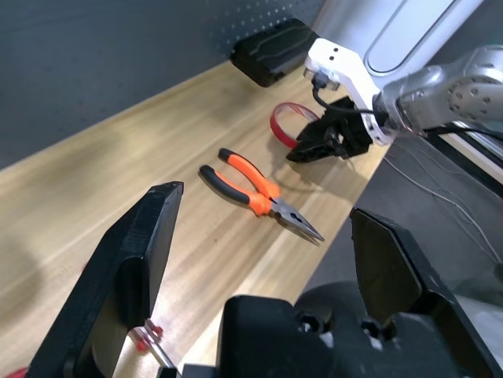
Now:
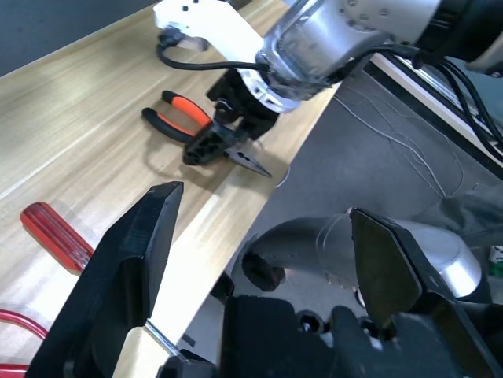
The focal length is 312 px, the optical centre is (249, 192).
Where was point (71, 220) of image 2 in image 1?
hidden
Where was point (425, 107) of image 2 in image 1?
[472, 163]
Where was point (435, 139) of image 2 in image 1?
[484, 197]
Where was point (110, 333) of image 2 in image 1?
on the gripper
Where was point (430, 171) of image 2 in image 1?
[479, 231]
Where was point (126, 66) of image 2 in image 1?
[187, 124]
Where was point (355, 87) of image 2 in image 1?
[399, 142]
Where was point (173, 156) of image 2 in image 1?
[227, 213]
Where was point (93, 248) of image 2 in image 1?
hidden
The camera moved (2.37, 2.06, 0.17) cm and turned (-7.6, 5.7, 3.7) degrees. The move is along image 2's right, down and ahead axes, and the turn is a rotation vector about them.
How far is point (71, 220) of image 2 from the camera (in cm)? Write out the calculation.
Match in image 1: hidden, so can't triangulate
Depth by eye ≈ 28.1 cm
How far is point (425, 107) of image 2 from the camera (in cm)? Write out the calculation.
Match in image 1: (472, 163)
Lens distortion: small
With the camera's turn undone = (472, 163) rotated by (7.6, -5.7, -3.7) degrees = (429, 111)
Shift in x = 429 - 425 = 4 px, too small to triangulate
Depth by eye ≈ 161.1 cm
